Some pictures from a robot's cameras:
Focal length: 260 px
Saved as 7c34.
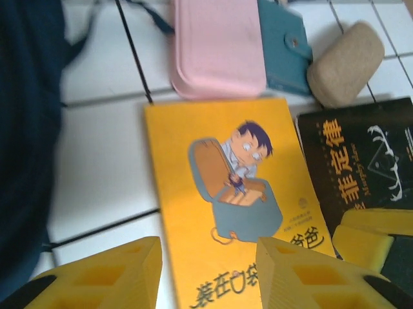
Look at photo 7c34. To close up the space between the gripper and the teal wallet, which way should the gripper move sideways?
right
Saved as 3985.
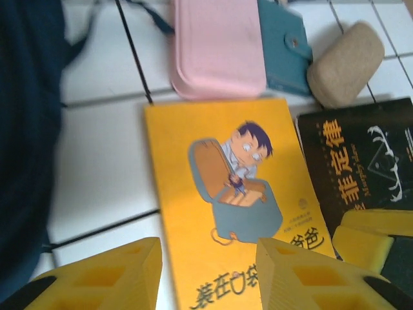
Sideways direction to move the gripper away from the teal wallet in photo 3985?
left
